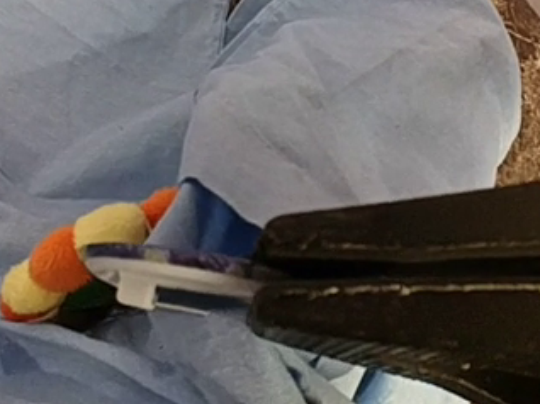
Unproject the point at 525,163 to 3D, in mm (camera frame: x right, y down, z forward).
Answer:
(231, -31, 493)

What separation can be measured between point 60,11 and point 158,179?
12.0 centimetres

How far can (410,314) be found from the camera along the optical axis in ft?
0.204

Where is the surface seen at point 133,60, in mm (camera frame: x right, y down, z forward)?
(-83, -84, 337)

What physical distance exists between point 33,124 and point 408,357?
0.276 meters

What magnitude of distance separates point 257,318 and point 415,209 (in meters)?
0.023

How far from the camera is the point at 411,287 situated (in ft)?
0.207

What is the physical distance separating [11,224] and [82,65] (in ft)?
0.357

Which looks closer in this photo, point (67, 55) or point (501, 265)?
point (501, 265)

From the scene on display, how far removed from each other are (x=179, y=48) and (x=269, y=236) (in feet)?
1.005

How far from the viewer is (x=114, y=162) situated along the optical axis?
0.306m

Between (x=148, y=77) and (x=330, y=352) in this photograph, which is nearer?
(x=330, y=352)

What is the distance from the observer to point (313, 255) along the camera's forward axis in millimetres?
68

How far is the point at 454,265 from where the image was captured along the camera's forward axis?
0.206ft

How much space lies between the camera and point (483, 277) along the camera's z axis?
0.061 metres

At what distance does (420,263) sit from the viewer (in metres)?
0.064

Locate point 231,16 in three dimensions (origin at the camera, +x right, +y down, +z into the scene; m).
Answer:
(-0.026, -0.125, 0.381)

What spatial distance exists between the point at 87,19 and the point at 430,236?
1.038 feet

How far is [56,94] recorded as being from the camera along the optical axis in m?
0.307

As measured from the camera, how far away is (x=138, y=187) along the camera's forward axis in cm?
31.1
